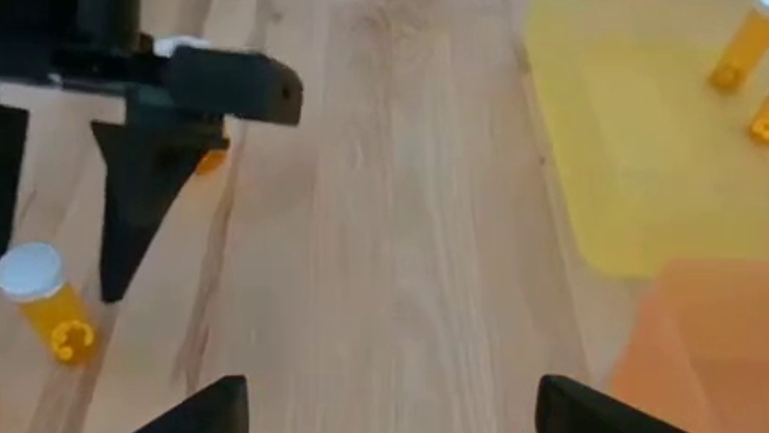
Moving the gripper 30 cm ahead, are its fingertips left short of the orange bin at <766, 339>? No.
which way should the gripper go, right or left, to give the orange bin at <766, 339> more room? Left.
